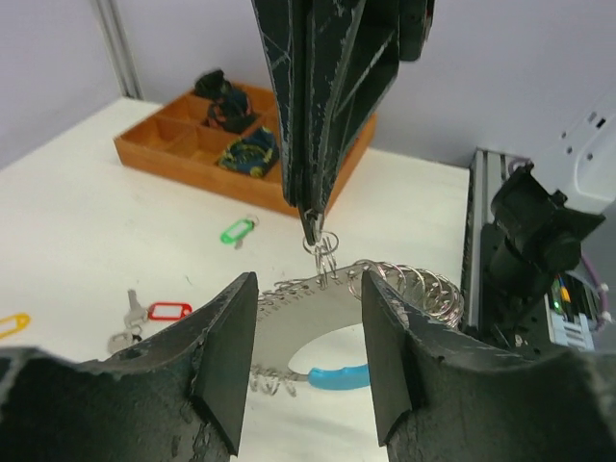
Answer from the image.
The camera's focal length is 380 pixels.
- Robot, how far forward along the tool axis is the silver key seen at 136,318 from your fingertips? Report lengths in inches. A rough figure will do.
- approx. 4 inches
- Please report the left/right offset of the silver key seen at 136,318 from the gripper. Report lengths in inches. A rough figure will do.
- 7 inches to the left
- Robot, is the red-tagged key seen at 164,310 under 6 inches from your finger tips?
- no
